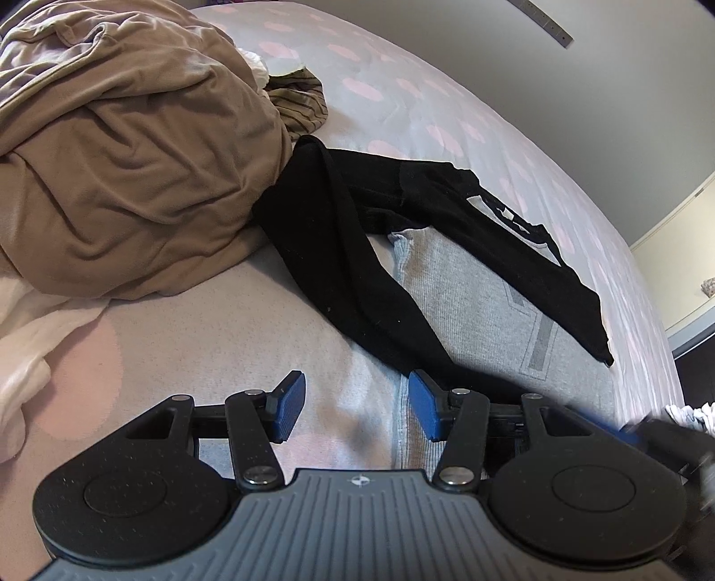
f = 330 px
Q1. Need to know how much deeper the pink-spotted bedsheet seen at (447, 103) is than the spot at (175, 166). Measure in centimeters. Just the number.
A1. 48.2

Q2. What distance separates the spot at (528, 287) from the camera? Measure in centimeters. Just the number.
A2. 34.7

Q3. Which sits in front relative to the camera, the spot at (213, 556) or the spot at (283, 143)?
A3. spot at (213, 556)

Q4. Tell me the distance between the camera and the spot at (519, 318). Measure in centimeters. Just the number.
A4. 31.5

